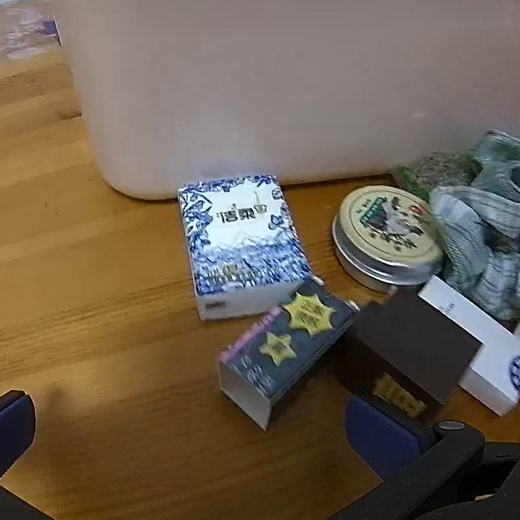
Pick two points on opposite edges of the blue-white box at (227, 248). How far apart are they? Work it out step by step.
Real size ~ 4.7 cm
Endpoints: (188, 255), (298, 236)
Apparent size = sqrt((298 - 188)**2 + (255 - 236)**2) = 112 px
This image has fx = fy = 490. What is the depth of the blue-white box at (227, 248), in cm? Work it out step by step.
Depth = focal length * real size / apparent size = 490 * 4.7 / 112 = 20.6 cm
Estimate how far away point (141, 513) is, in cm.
15.3
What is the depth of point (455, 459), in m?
0.077
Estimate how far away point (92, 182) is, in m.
0.260
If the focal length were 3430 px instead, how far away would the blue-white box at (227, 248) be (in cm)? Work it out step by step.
Depth = focal length * real size / apparent size = 3430 * 4.7 / 112 = 143.9 cm
